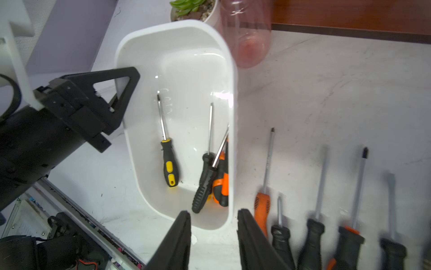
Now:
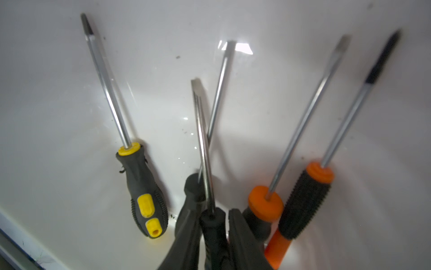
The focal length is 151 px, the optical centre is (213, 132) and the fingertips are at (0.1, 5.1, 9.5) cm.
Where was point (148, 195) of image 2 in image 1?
[170, 161]
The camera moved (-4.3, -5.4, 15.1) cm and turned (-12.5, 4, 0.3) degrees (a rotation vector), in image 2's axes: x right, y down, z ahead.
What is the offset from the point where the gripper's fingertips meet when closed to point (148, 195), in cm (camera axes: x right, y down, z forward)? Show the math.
In image 1: (170, 161)
Lens distortion: small
Without the rotation = (170, 161) rotated by (12.5, -4, -0.3) degrees = (159, 128)
Disparity in y = 128 − 195 = -67 px
Pixels from centre = 128 − 132 = -4 px
Depth = (focal length × move down − pixels from centre × move ahead) ÷ disparity = (151 × (-5.4) − (-4) × 15.1) ÷ (-67) = (-815.4 − (-60.4)) ÷ (-67) = -755 ÷ (-67) = 11.3 cm
Right of the camera ≈ -4.9 cm
Down from the camera ≈ 4.4 cm
From the fingertips = (right, down, depth) − fingertips = (-4.9, 4.4, 11.3) − (0.1, 5.1, 9.5) = (-5.0, -0.7, 1.8) cm
Would the fingertips close on that exact spot? no
